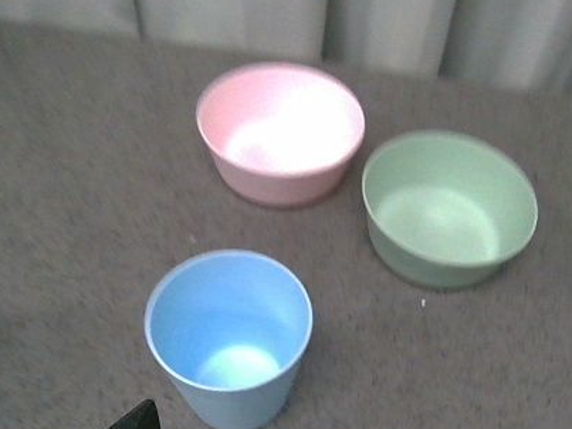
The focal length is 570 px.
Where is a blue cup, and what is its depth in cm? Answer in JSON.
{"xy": [229, 317], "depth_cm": 31.9}
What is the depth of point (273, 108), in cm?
45.5
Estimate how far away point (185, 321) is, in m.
0.294
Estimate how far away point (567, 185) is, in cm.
46.5
